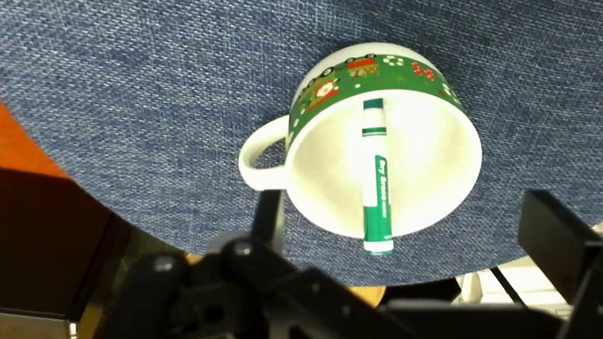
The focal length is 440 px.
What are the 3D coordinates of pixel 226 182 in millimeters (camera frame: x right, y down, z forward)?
(-65, 11, 388)

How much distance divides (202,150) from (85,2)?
13.4 cm

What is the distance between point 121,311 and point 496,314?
0.079 m

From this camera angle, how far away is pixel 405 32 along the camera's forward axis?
30.1 centimetres

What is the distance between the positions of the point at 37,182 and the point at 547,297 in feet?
5.068

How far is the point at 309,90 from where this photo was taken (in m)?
0.271

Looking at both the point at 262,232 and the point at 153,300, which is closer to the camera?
the point at 153,300

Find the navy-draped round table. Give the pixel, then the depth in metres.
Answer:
(156, 47), 0.306 metres

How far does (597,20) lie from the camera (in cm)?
29.8

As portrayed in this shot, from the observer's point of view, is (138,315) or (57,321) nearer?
(138,315)

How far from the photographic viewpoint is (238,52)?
0.309 metres

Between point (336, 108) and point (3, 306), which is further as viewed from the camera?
point (3, 306)

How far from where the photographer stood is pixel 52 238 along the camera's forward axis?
1.179m

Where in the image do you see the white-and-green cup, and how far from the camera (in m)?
[398, 75], 0.242 m

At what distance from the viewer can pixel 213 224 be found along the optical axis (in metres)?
0.423

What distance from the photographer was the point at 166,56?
1.017 feet

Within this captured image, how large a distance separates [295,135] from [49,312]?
101.4 cm

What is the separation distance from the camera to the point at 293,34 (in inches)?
11.78

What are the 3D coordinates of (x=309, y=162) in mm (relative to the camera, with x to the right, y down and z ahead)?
(5, -5, 288)
